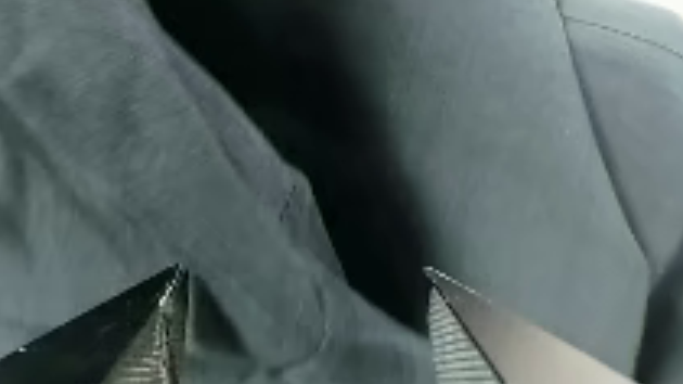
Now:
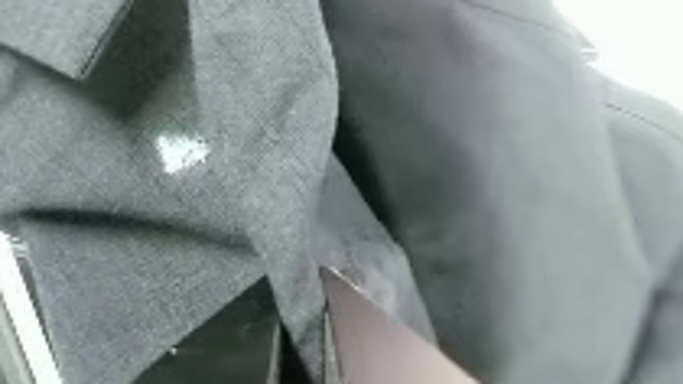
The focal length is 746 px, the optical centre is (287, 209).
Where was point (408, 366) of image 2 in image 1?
on the gripper
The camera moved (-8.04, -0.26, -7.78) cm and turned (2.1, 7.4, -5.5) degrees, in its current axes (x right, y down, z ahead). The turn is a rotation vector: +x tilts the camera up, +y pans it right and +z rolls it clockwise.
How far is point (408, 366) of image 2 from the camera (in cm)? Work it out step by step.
In image 1: it moves with the camera, so can't triangulate
Depth ~ 11.7 cm
